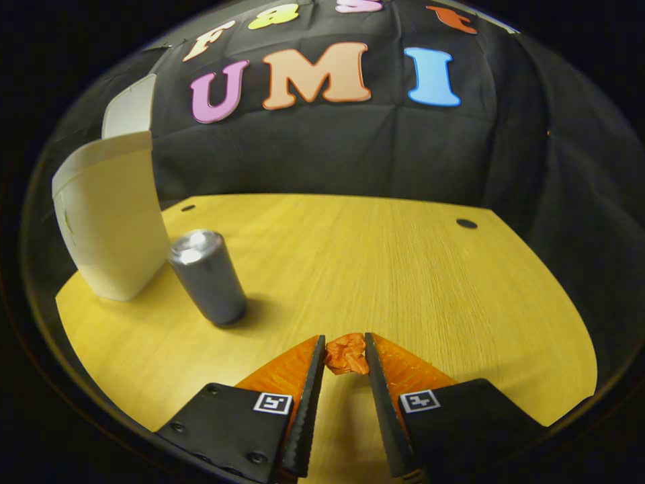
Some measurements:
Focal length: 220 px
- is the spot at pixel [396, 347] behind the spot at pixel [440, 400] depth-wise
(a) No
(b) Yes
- b
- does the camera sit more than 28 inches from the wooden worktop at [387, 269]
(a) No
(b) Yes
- a
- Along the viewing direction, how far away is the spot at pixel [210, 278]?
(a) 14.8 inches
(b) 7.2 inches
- b
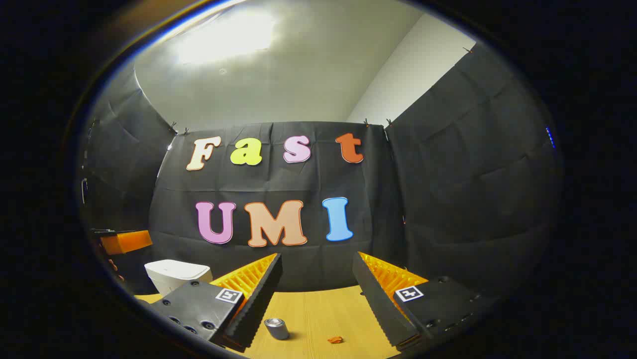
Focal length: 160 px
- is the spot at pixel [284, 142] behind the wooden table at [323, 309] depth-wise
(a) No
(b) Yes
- b
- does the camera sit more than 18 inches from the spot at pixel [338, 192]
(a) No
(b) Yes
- b
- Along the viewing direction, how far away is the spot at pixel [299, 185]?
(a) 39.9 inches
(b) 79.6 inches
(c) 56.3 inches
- a
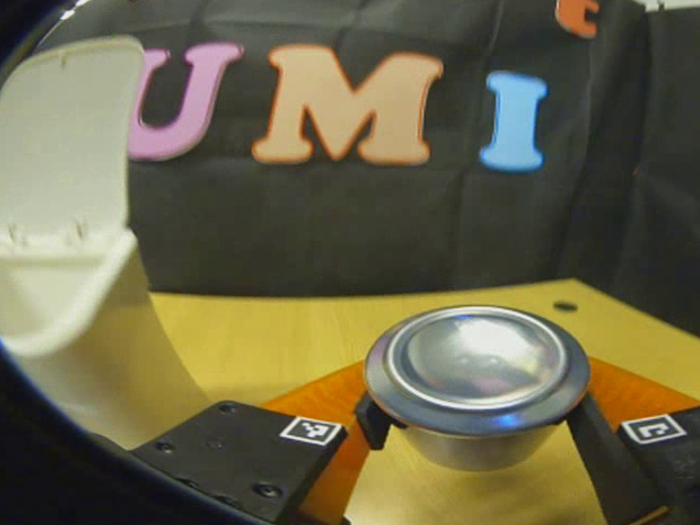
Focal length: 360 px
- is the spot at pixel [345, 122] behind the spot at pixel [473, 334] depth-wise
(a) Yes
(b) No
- a
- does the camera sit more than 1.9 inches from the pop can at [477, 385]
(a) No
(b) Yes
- b
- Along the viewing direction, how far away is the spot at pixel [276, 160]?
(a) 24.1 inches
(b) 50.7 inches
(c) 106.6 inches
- a
